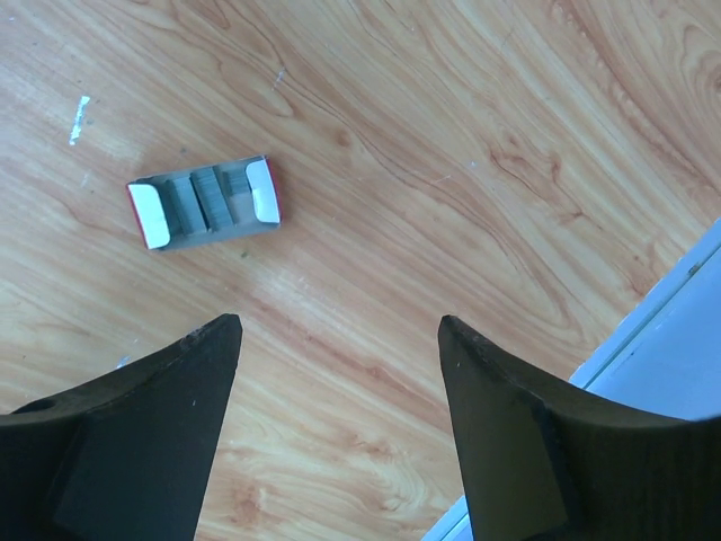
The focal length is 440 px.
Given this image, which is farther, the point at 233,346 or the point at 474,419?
the point at 233,346

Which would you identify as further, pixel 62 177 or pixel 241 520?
pixel 241 520

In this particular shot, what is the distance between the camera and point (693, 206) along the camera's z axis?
319 millimetres

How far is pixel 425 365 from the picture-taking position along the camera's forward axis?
1.043ft

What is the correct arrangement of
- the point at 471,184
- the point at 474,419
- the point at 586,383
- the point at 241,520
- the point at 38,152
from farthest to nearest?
the point at 586,383
the point at 241,520
the point at 471,184
the point at 38,152
the point at 474,419

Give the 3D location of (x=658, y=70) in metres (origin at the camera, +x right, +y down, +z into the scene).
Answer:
(0.191, -0.125, 0.275)

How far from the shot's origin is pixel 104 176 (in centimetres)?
23.1

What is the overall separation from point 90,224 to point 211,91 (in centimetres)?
9.8

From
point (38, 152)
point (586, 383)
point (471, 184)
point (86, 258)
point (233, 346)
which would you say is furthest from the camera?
point (586, 383)

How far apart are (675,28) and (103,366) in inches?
16.12

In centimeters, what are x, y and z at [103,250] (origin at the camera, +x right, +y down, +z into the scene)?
(-14.3, -0.9, 24.4)

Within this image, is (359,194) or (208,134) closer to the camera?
(208,134)

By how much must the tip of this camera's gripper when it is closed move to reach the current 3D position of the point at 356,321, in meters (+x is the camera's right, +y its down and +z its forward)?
(0.006, 0.017, 0.145)

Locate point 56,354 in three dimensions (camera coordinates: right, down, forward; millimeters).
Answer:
(-179, 52, 259)

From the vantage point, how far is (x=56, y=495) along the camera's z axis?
60 mm

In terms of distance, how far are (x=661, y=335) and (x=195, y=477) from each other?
0.422 metres

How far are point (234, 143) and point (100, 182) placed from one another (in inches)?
2.89

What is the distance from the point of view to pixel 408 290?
29.3 centimetres

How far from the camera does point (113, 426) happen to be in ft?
0.237

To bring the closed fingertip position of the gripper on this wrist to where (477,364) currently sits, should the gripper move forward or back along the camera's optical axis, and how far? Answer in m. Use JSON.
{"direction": "back", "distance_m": 0.045}

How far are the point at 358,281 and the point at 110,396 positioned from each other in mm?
210

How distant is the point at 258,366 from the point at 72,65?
0.196 metres

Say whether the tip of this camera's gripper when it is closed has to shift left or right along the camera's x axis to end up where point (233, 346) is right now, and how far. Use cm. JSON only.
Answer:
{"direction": "left", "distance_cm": 3.4}

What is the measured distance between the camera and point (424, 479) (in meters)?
0.359

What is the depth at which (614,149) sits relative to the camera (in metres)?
0.288

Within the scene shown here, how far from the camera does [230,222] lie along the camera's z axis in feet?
0.809

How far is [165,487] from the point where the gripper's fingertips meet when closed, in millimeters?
72
